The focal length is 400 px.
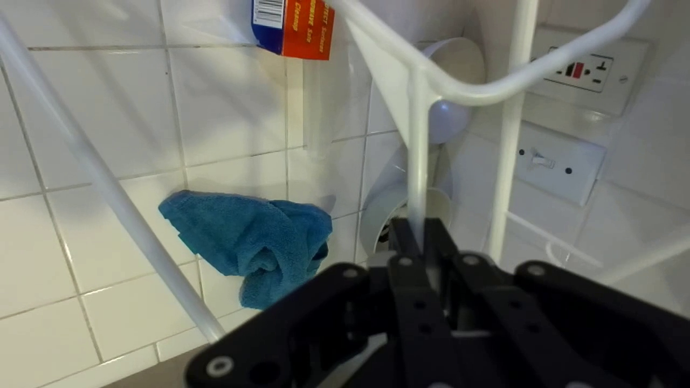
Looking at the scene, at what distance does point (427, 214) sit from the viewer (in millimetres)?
599

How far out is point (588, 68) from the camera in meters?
0.402

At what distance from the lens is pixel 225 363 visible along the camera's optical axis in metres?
0.085

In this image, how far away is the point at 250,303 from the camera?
487 millimetres

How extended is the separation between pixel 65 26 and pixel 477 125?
0.451 m

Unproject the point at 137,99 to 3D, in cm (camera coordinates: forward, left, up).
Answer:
(34.0, 18.0, 8.3)

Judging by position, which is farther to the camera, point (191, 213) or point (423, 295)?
point (191, 213)

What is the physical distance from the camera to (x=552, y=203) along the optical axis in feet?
1.544

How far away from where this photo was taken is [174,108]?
359 millimetres

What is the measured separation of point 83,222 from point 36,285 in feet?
0.236

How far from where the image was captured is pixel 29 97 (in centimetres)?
29.7

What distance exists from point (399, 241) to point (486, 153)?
1.395 feet

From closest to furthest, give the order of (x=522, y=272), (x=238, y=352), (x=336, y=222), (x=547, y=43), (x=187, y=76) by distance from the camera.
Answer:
(x=238, y=352)
(x=522, y=272)
(x=187, y=76)
(x=547, y=43)
(x=336, y=222)

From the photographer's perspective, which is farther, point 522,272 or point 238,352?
point 522,272

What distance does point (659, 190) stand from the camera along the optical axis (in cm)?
38.1

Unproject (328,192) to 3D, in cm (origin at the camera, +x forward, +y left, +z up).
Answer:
(51.0, 2.6, 0.6)

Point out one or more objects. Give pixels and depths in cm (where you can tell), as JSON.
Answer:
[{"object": "held hanger", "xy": [418, 123]}, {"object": "blue cloth", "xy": [259, 231], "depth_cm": 43.4}]

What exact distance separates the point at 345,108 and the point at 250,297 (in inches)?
10.08
